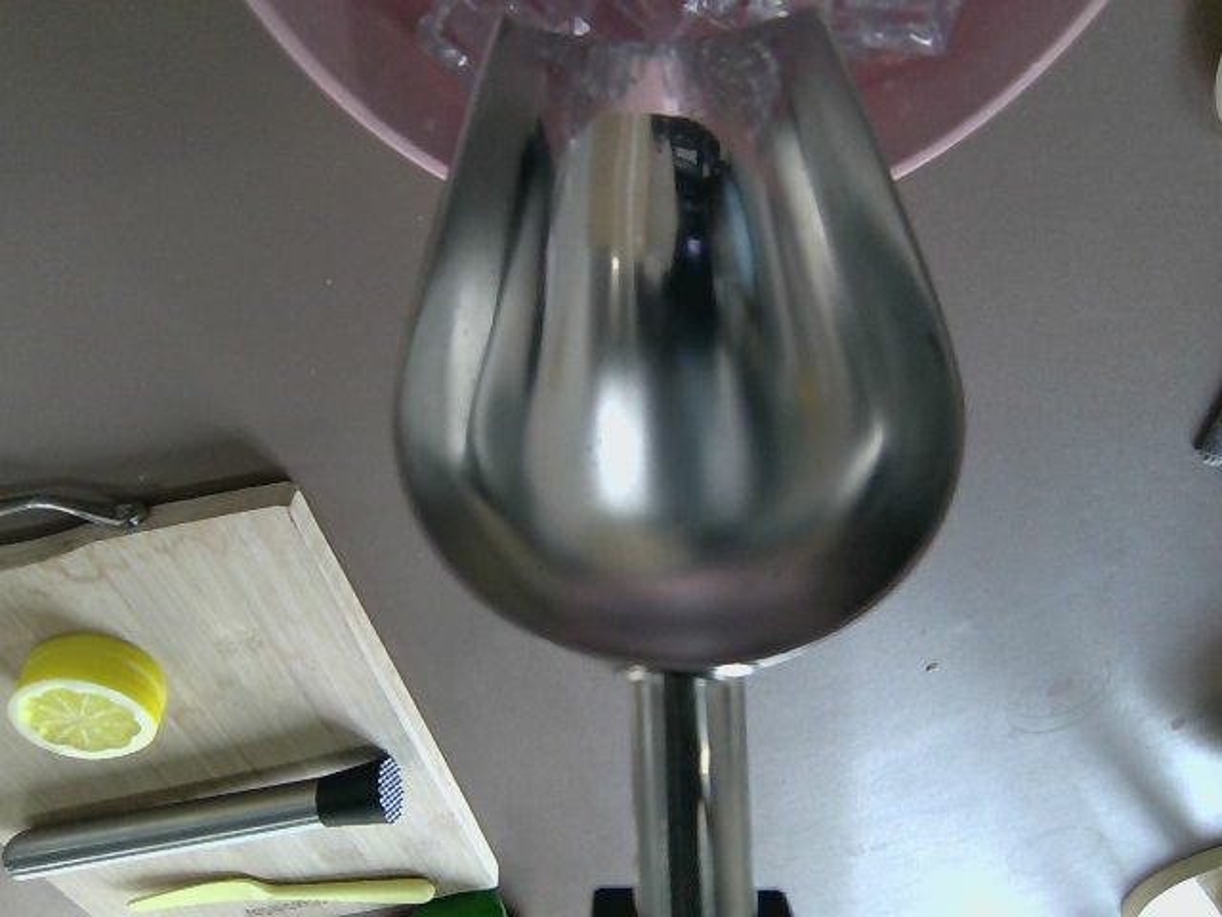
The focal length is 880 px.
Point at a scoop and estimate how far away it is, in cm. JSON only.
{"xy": [680, 405], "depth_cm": 12.0}
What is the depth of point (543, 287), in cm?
12.7
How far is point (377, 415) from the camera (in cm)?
34.5
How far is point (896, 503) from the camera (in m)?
0.126
